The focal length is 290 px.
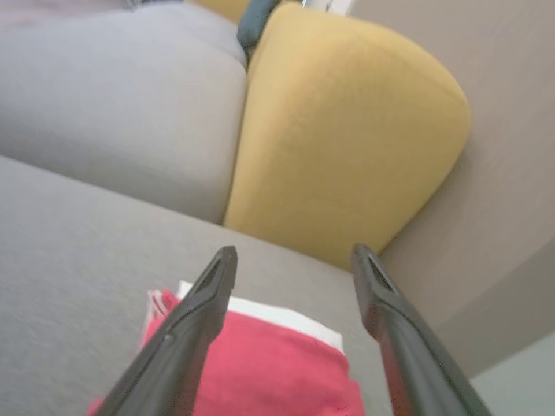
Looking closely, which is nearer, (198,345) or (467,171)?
(198,345)

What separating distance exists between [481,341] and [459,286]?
0.432 feet

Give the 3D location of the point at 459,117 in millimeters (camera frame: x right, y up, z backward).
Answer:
(273, 136, -423)

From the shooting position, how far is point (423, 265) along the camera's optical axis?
0.483 metres

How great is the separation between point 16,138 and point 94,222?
265 millimetres

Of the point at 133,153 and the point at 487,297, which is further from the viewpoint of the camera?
the point at 133,153

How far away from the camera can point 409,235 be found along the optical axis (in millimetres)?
535

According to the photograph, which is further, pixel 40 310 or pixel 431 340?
pixel 40 310

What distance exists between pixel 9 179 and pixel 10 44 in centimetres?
43.4

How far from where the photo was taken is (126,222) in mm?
328

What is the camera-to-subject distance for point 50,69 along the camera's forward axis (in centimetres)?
53.7

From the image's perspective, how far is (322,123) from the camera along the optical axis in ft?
1.331

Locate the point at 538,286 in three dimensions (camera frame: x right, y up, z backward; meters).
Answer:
(0.369, -0.110, -0.370)

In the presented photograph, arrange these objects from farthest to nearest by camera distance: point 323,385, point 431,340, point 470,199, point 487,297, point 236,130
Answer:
point 236,130
point 470,199
point 487,297
point 323,385
point 431,340

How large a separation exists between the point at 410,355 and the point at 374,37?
0.444 meters

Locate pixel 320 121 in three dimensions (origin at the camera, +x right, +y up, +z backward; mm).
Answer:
(60, 120, -405)

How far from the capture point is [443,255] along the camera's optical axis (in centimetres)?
45.4

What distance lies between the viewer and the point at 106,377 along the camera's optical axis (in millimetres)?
195

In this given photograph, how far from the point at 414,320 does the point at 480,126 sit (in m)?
0.540

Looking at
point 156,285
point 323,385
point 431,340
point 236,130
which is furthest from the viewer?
point 236,130

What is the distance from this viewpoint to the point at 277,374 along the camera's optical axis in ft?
0.592

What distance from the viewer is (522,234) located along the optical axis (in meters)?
0.355

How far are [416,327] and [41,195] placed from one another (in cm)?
37.5
